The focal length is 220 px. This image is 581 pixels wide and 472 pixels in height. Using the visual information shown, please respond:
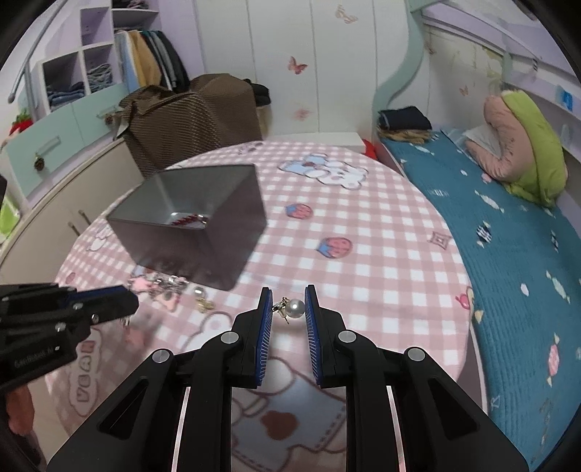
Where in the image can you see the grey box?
(196, 225)

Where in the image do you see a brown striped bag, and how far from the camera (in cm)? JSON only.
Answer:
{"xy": [193, 113], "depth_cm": 70.1}

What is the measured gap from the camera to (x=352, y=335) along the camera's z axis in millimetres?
78

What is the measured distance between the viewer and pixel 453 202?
67.6 centimetres

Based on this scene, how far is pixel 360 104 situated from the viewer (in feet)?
4.133

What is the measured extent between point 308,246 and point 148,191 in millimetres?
200

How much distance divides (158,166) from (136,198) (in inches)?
35.27

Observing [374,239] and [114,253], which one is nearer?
[374,239]

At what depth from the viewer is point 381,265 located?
180 millimetres

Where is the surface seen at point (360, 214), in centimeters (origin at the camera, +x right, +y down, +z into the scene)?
(8.0, -2.9, 23.4)

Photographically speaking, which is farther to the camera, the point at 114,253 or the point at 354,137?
the point at 354,137

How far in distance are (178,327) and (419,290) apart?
197mm

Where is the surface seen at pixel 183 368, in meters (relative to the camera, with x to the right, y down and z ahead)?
(-0.037, 0.046, 0.066)

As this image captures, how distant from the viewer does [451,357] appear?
110 millimetres

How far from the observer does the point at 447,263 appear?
0.552 feet

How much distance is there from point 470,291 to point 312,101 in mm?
1519

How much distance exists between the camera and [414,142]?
1094mm

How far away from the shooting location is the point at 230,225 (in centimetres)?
16.6

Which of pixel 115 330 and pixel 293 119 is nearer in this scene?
pixel 115 330

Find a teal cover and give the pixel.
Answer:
[508,254]
